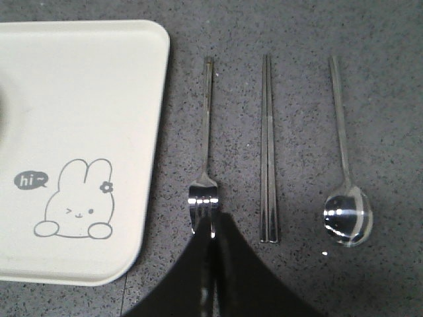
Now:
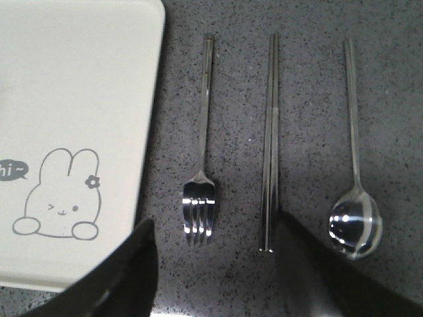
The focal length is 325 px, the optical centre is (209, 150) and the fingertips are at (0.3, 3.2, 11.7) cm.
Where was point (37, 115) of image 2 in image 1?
[56, 131]
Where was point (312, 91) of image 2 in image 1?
[302, 101]
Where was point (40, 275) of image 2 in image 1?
[60, 271]
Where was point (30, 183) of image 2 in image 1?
[50, 190]
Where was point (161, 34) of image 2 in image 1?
[166, 58]
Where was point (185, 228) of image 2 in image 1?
[191, 225]
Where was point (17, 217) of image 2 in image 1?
[38, 221]
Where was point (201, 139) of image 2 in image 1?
[204, 146]
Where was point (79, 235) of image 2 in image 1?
[95, 235]
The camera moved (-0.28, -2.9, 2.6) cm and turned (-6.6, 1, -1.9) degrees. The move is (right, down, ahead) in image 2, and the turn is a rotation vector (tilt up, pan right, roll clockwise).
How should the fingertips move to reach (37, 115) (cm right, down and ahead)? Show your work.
Same point in image 1: (56, 131)
Lens distortion: small
Corrected for the turn = (56, 131) rotated by (6.6, -1, 1.9) degrees = (48, 87)
Parallax in y = 87 - 115 = -28 px
Pixels from centre = 87 - 150 = -63 px
Depth = (focal length × move down - pixels from centre × move ahead) / parallax = (325 × (-2.9) - (-63) × 2.6) / (-28) = (-942.5 - (-163.8)) / (-28) = -778.7 / (-28) = 27.8 cm
Right of the camera = (x - centre x) × depth / focal length = (37 - 209) × 27.8 / 325 = -14.7 cm
Down from the camera = (y - centre y) × depth / focal length = (115 - 150) × 27.8 / 325 = -3.0 cm
Offset = (right, down, depth) - fingertips = (-14.7, -3.0, 27.8) - (0.3, 3.2, 11.7) = (-15.0, -6.2, 16.1) cm
Would closing now pinch that exact spot? no
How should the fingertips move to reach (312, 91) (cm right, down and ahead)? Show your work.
Same point in image 1: (302, 101)
Lens distortion: small
Corrected for the turn = (302, 101) rotated by (6.6, -1, 1.9) degrees = (300, 65)
Parallax in y = 65 - 91 = -26 px
Pixels from centre = 65 - 150 = -85 px
Depth = (focal length × move down - pixels from centre × move ahead) / parallax = (325 × (-2.9) - (-85) × 2.6) / (-26) = (-942.5 - (-221)) / (-26) = -721.5 / (-26) = 27.8 cm
Right of the camera = (x - centre x) × depth / focal length = (312 - 209) × 27.8 / 325 = 8.8 cm
Down from the camera = (y - centre y) × depth / focal length = (91 - 150) × 27.8 / 325 = -5.0 cm
Offset = (right, down, depth) - fingertips = (8.8, -5.0, 27.8) - (0.3, 3.2, 11.7) = (8.5, -8.2, 16.1) cm
Would closing now pinch that exact spot? no
